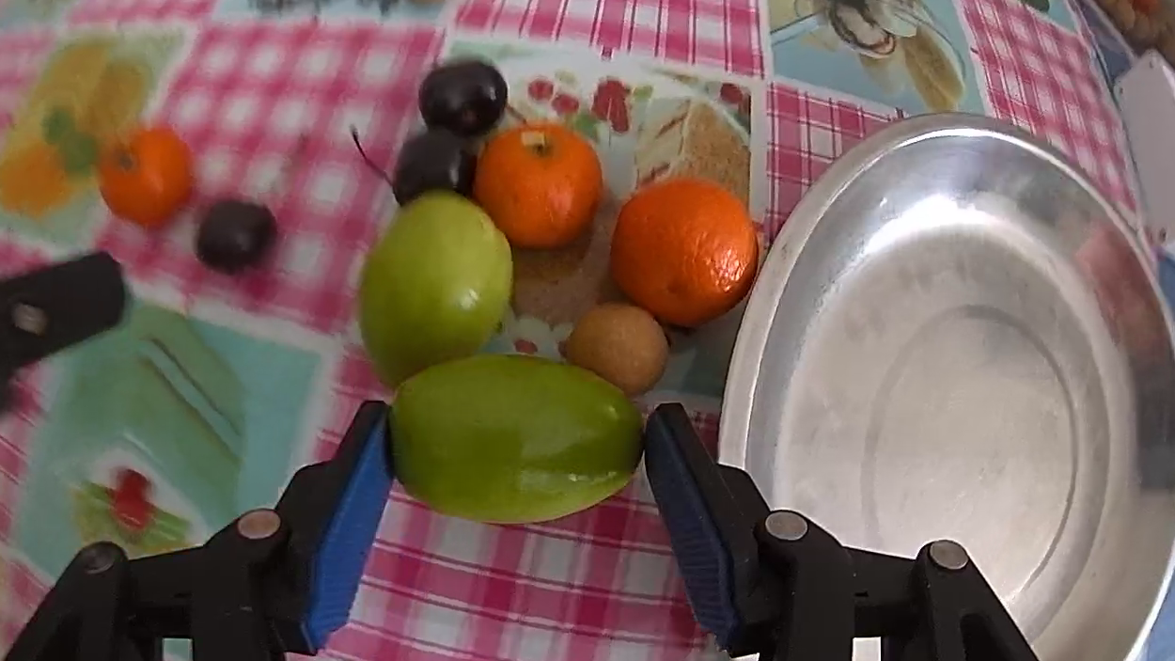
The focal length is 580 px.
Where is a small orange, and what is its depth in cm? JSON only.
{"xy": [538, 182], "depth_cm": 15.6}
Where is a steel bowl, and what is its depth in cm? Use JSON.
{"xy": [955, 353], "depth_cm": 15.8}
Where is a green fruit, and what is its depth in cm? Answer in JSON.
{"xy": [495, 437], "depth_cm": 10.8}
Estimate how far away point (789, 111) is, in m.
0.194
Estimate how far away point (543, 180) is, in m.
0.156
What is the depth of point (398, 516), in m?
0.151
